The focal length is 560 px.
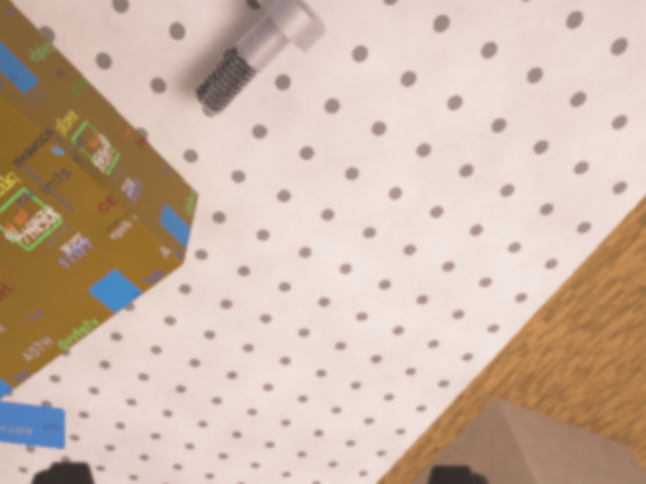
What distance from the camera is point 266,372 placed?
1.454 feet

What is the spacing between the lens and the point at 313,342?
1.416 ft

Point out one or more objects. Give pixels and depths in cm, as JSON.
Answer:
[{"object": "bolt", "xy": [262, 42], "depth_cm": 29.0}, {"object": "card", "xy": [20, 424], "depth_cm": 45.1}]

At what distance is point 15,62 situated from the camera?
0.851 feet

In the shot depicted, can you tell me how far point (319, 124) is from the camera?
344 millimetres

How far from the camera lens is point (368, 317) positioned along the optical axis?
42.3 cm

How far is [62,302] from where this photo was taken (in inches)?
11.45
